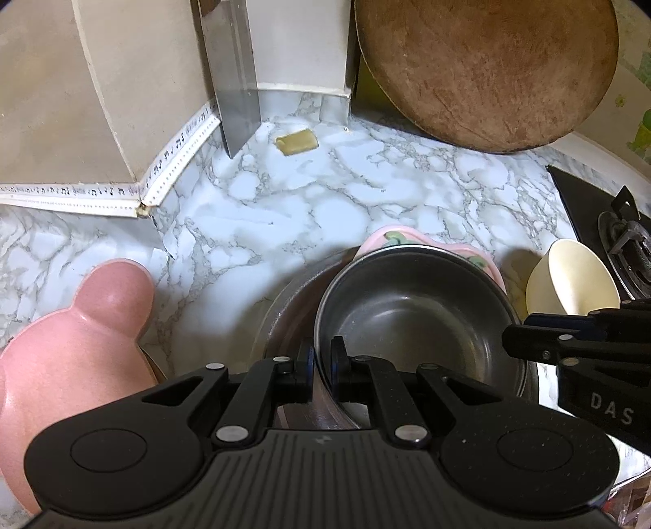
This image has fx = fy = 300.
> Estimate the camera's range to the spot at pixel column 158, row 101.
A: 218 mm
B: 134 mm
A
> Estimate the camera's range to the spot at pixel column 111, row 354.
A: 354 mm
B: 251 mm
C: 500 mm
D: 178 mm
D
> Estimate the camera's range to the spot at pixel column 445, row 128.
A: 382 mm
B: 1412 mm
C: 734 mm
A
> Estimate the camera's range to the spot at pixel column 439, row 181.
A: 355 mm
B: 207 mm
C: 121 mm
A
> Estimate the camera's range to the spot at pixel column 498, row 471.
A: 42 mm
B: 18 mm
C: 27 mm
D: 12 mm
A
> Estimate the camera's range to the spot at pixel column 210, row 411.
A: 22 mm
B: 40 mm
C: 73 mm
D: 135 mm
C
> is the camera less than 100 mm away from the spot at pixel column 256, row 15
A: Yes
B: No
B
